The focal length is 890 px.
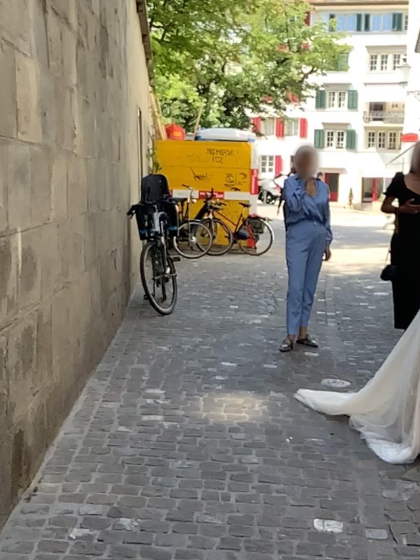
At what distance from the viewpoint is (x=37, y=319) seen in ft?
12.8

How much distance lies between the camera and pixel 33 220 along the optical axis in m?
3.80

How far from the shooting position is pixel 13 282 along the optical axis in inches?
135

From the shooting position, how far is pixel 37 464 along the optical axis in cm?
381

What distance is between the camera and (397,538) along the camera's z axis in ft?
10.7

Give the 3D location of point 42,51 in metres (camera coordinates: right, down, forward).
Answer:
(-0.75, -1.02, 3.96)

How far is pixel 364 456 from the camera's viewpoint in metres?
4.23

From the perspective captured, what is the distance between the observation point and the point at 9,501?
3.37 metres

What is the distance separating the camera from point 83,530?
3.24 meters

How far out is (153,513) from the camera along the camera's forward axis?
3.41 metres
